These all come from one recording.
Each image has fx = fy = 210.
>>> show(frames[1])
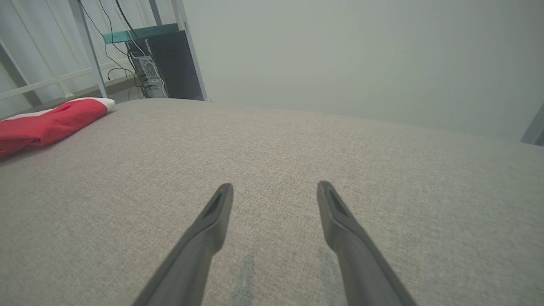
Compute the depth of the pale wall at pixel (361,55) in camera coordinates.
509 millimetres

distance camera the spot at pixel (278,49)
600 millimetres

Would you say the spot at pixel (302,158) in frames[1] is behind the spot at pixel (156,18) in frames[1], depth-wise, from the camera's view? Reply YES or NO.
NO

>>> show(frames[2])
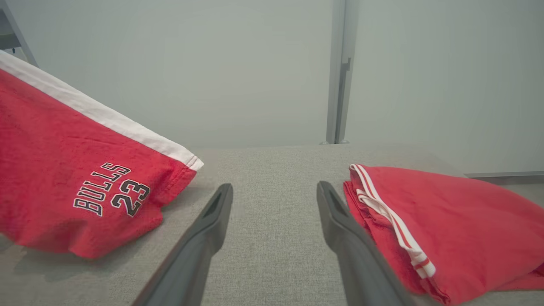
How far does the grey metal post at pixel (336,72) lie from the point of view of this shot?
647 millimetres

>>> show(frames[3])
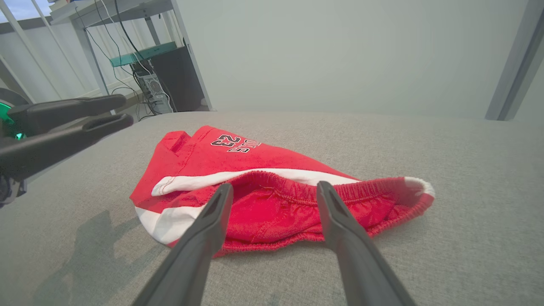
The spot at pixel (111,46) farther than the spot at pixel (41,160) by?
1673 millimetres

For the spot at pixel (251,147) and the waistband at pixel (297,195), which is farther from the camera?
the spot at pixel (251,147)

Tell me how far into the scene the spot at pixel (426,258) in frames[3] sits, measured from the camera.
153 millimetres

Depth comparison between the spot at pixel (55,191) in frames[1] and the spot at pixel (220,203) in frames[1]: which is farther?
the spot at pixel (55,191) in frames[1]

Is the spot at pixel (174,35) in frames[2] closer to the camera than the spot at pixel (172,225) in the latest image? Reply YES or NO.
NO

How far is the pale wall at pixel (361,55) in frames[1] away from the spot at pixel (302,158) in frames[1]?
423 millimetres

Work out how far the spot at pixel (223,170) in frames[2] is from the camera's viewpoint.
364 millimetres

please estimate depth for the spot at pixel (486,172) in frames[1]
184 millimetres

